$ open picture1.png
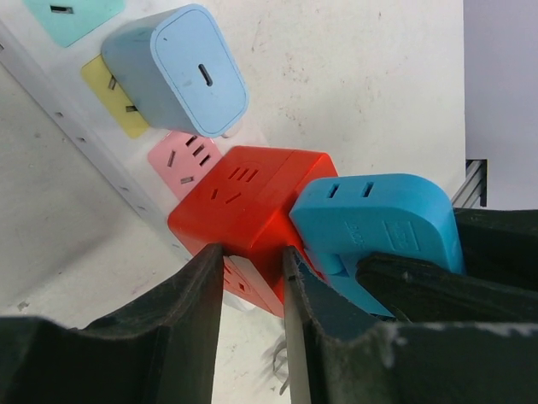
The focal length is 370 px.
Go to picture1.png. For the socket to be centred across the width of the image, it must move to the right.
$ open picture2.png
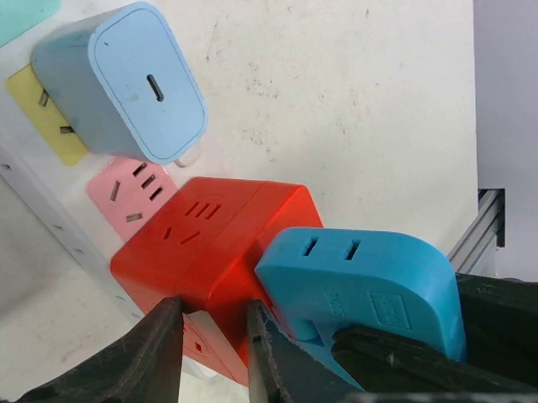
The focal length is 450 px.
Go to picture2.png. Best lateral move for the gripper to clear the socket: right.
